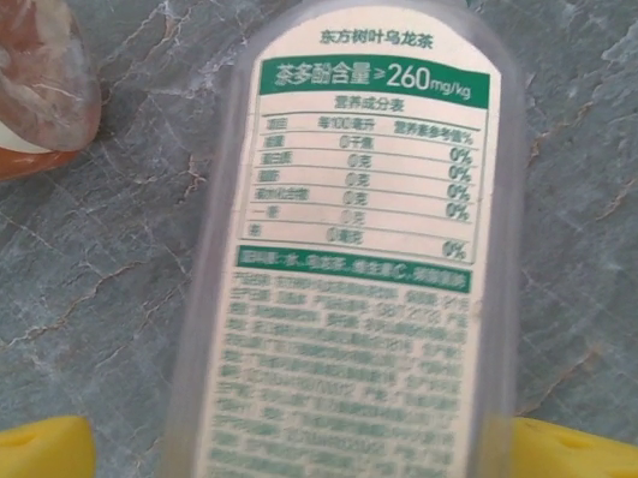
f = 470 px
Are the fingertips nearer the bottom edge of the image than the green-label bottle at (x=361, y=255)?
Yes.
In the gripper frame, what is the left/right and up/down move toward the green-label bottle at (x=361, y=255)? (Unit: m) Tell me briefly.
Roughly 0.010m right and 0.042m up.
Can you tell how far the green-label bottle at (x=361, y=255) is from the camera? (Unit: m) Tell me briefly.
About 0.072m.
